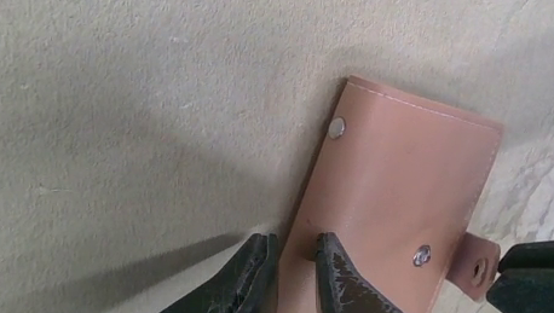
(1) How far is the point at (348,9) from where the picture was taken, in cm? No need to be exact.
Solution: 15 cm
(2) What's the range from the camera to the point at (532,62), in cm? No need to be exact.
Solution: 21 cm
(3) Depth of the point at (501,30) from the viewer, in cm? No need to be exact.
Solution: 19 cm
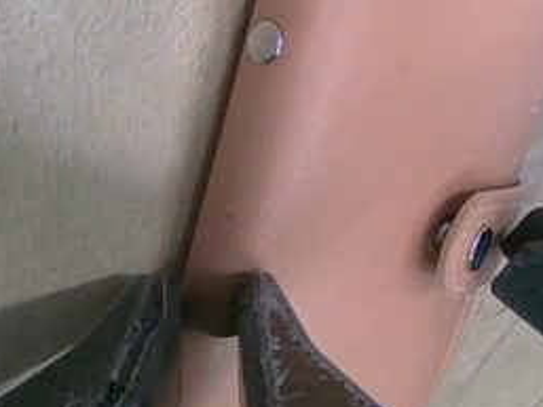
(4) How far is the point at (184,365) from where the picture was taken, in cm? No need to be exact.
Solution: 16 cm
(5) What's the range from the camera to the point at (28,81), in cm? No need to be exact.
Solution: 12 cm
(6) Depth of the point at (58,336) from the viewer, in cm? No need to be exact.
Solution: 15 cm
